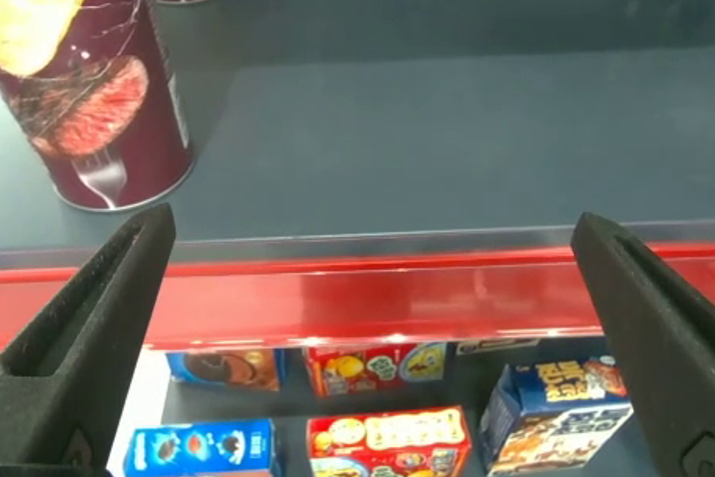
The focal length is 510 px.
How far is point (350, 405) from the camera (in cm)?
58.6
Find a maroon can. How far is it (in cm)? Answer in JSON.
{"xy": [55, 21], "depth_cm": 16.9}
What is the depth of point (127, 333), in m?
0.100
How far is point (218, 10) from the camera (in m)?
0.341
